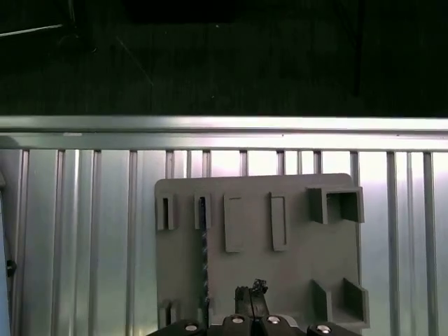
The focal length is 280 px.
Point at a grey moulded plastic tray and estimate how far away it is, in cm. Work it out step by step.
Location: (283, 231)
Opposite edges: (157, 256), (358, 251)
Apparent size = √((358 − 157)² + (256 − 251)²) = 201 px
True size ≈ 21.0 cm
Distance = focal length × true size ÷ apparent size = 280 × 21.0 ÷ 201 = 29.3 cm
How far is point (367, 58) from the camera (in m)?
1.098
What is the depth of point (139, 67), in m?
1.115
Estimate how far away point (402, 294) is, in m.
0.291
